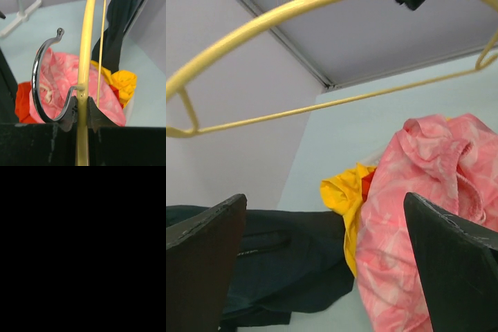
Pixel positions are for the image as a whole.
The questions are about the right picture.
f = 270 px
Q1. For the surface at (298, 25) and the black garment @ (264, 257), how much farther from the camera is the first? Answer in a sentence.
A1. That's about 16.5 inches.

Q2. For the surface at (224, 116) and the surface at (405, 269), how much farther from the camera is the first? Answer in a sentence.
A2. That's about 14.2 inches.

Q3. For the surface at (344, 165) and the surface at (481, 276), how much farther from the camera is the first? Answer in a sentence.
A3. That's about 27.3 inches.

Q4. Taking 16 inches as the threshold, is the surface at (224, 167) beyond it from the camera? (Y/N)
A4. Y

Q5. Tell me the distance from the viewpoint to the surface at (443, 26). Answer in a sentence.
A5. The surface at (443, 26) sits about 27.5 inches away.

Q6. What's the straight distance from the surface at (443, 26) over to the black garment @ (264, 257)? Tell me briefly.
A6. Around 27.6 inches, point to point.

